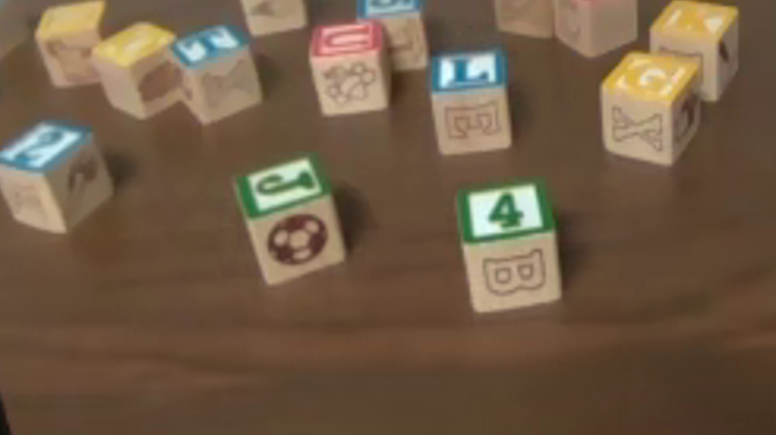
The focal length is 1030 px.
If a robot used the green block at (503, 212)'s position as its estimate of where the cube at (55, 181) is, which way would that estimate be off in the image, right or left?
Right
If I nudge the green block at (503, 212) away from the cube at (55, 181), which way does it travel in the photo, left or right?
Right
